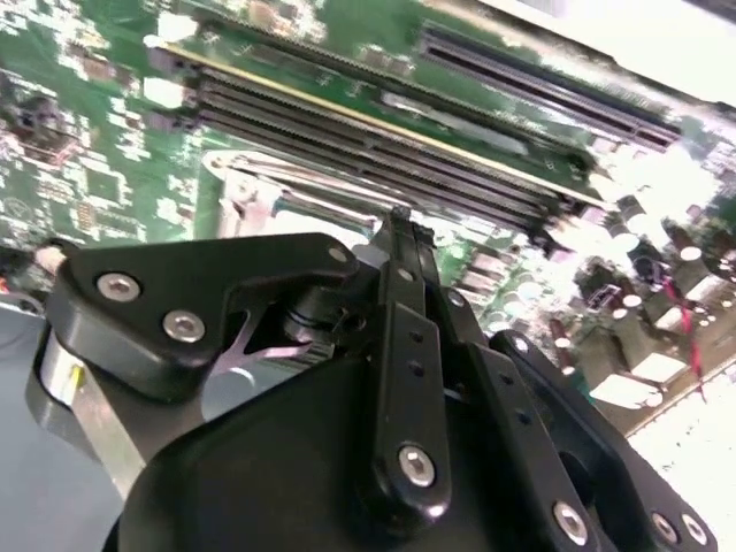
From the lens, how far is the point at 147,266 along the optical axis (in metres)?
0.079

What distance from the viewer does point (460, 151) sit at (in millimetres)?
131

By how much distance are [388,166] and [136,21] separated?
0.315 ft

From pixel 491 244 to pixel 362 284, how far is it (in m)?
0.093

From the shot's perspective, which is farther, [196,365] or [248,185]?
[248,185]

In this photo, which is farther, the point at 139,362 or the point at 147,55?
the point at 147,55

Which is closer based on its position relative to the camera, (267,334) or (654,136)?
(267,334)

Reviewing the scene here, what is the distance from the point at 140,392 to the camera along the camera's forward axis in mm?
70

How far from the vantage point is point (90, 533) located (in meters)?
0.180

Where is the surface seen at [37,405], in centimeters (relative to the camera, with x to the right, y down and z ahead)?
(-5.8, 2.3, 8.0)

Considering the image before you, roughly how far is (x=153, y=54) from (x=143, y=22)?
0.022 meters

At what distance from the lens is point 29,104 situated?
0.536 feet

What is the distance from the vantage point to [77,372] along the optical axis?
0.072 metres

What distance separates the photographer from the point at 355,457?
2.64 inches

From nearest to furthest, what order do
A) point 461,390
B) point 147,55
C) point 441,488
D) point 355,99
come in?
point 441,488
point 461,390
point 355,99
point 147,55

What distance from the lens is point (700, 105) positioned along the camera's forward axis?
0.147m

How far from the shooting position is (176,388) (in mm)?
70

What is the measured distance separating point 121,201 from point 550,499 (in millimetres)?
194

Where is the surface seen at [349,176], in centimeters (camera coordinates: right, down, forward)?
(-0.7, -3.7, 17.6)

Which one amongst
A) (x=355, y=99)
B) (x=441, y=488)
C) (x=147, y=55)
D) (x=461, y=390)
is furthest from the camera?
(x=147, y=55)

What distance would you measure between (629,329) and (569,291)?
32 mm

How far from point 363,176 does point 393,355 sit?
4.07 inches

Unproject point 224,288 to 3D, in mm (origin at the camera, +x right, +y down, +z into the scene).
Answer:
(-26, 3, 84)
